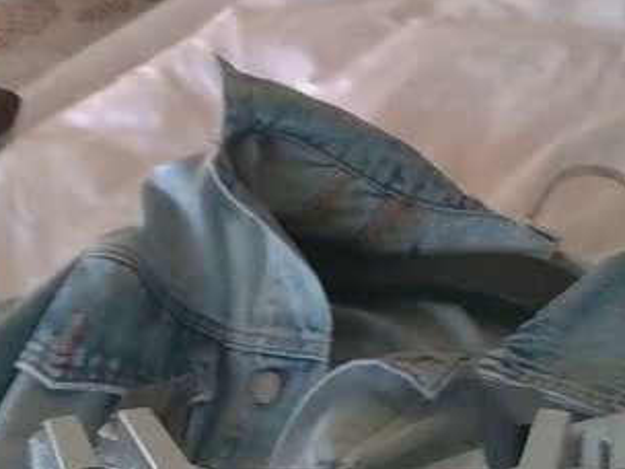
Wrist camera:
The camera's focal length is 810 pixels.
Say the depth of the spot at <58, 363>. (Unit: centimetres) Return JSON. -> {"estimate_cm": 37.7}
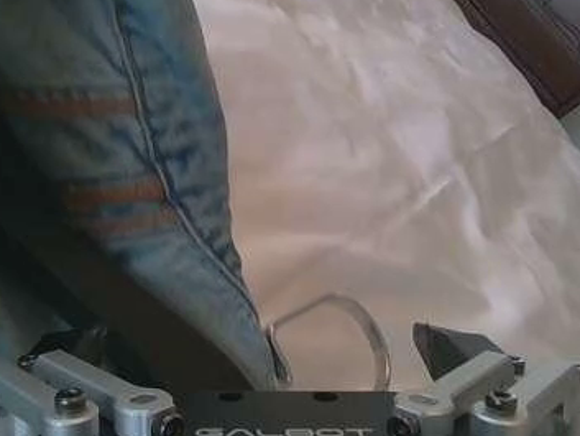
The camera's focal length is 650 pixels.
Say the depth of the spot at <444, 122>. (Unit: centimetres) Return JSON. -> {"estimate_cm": 68.0}
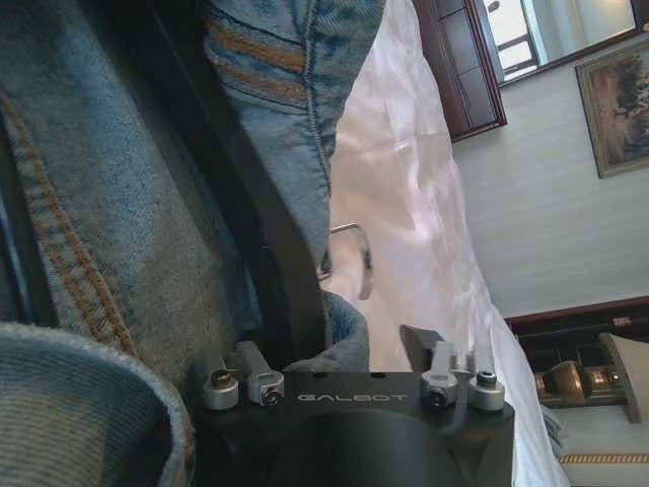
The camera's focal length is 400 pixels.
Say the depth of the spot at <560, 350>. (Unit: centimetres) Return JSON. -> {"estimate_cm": 295.1}
